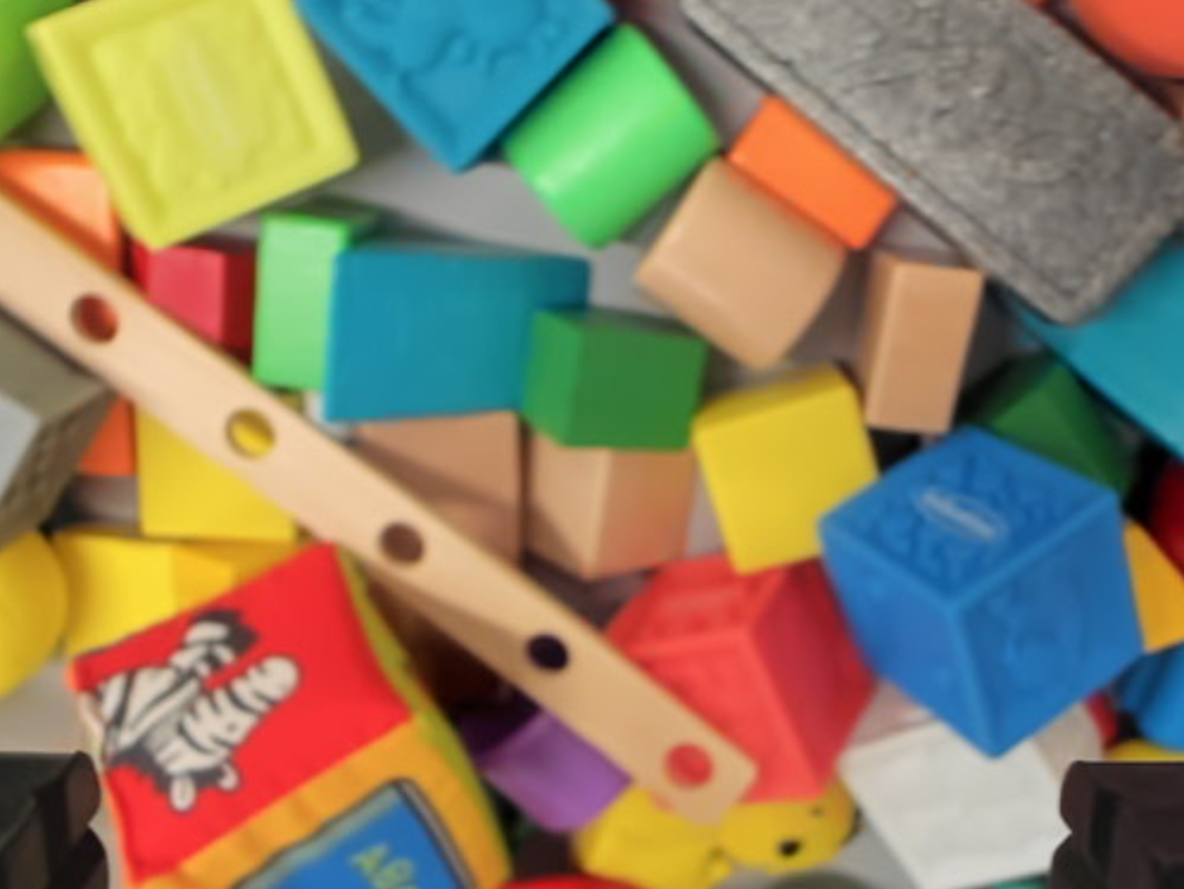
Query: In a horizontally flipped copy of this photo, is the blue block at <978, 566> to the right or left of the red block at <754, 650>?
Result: left
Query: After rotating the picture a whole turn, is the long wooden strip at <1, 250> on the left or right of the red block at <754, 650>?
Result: left
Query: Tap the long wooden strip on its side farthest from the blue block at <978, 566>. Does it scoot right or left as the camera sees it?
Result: right
